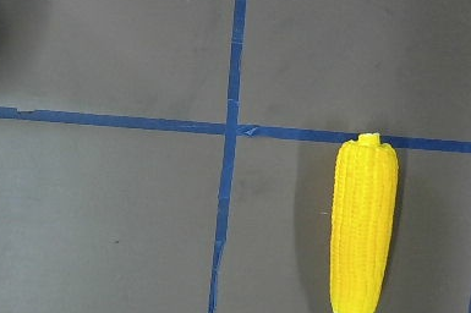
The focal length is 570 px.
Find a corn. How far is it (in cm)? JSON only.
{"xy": [366, 165], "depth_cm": 45.7}
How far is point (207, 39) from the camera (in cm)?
49.2
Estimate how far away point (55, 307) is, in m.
0.511
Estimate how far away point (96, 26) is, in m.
0.491
